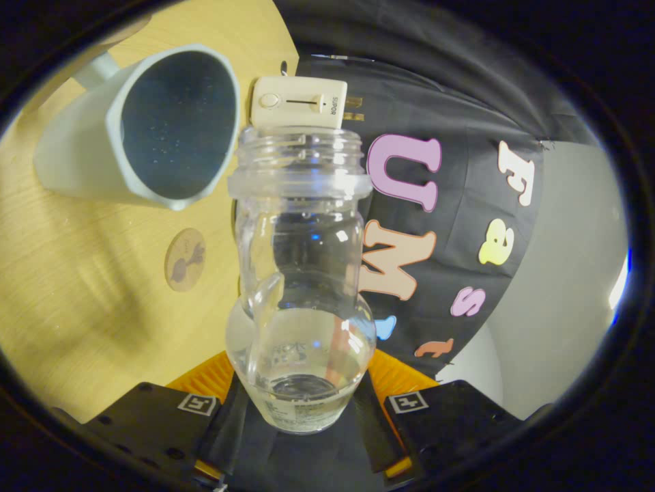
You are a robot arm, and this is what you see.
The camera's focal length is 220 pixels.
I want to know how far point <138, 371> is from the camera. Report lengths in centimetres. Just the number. 13.0
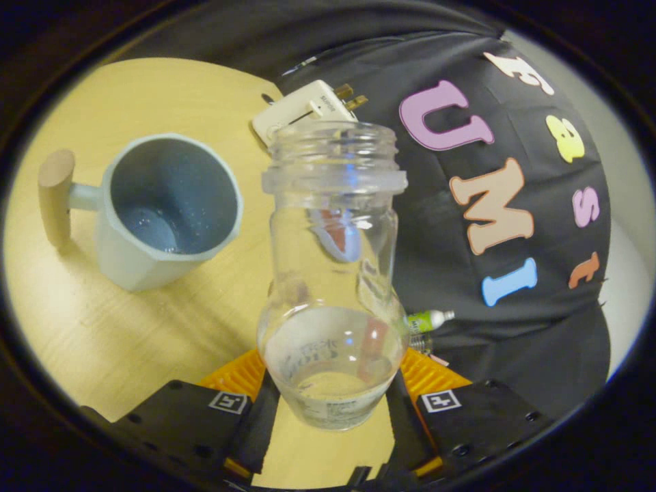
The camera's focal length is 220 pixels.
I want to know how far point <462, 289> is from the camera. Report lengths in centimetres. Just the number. 76.4
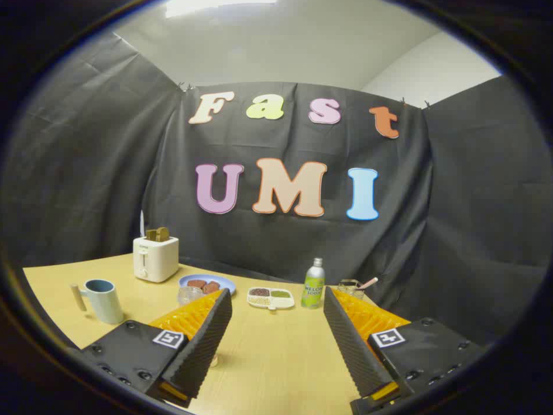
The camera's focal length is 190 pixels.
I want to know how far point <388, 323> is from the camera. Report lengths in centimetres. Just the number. 7.3
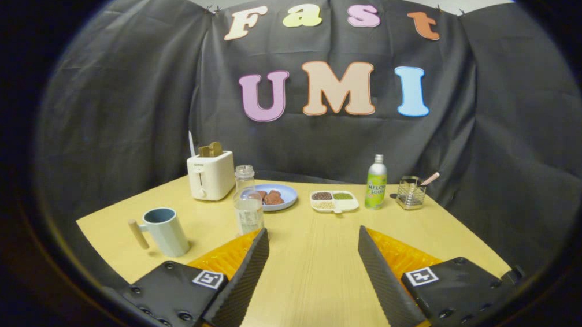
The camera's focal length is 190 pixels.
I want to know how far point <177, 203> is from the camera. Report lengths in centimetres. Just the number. 59.1
